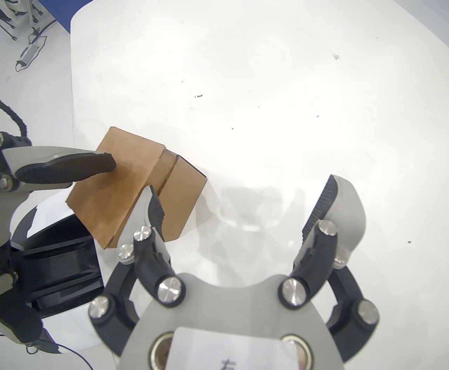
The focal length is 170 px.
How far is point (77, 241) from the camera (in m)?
0.605
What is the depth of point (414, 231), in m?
0.168
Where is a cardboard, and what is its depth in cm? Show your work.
Location: (103, 200)
Edge pixels: (103, 248), (165, 148)
Apparent span = sqrt((165 - 103)^2 + (248 - 148)^2) = 118 px
Real span: about 8.3 cm
Distance = focal length * real span / apparent span = 170 * 8.3 / 118 = 12.0 cm
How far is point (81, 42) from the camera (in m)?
0.325
